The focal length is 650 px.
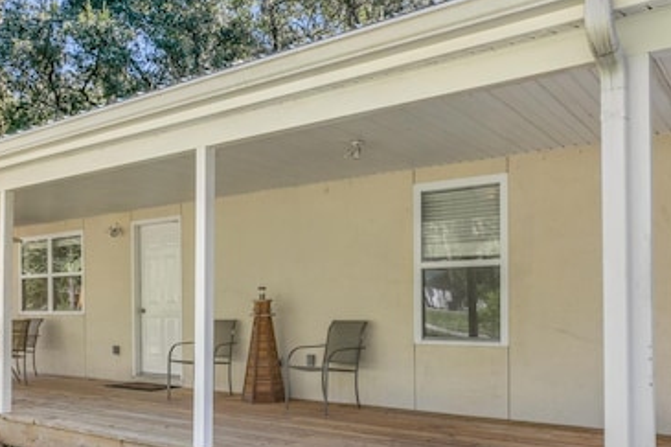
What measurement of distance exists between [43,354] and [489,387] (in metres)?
6.26

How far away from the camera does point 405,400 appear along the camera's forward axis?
5.38 meters

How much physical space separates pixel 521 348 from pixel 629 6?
2.90m

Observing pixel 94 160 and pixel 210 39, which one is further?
pixel 210 39

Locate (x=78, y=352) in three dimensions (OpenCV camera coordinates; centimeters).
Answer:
(-329, 165, 814)

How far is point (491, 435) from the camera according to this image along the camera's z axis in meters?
4.31

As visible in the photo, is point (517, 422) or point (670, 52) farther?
point (517, 422)

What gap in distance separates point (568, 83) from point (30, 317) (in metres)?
7.85

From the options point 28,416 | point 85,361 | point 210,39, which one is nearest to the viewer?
point 28,416

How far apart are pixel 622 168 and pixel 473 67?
0.79 metres

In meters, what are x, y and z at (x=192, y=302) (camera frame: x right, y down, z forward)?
(-1.54, 0.86, 6.92)

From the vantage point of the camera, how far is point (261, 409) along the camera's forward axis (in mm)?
5474

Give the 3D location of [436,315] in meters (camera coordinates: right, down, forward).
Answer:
(0.83, 0.76, 5.29)

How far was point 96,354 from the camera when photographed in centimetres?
791

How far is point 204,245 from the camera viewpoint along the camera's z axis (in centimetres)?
399

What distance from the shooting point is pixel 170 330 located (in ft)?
23.8

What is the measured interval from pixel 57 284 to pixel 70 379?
55.6 inches

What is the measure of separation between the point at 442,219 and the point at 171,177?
236 centimetres

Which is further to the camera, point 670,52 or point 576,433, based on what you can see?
point 576,433

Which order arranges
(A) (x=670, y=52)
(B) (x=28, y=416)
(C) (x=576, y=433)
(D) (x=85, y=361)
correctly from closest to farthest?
1. (A) (x=670, y=52)
2. (C) (x=576, y=433)
3. (B) (x=28, y=416)
4. (D) (x=85, y=361)

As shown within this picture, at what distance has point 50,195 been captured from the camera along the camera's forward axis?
6.50m

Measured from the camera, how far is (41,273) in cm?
877

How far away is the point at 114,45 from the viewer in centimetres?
1294
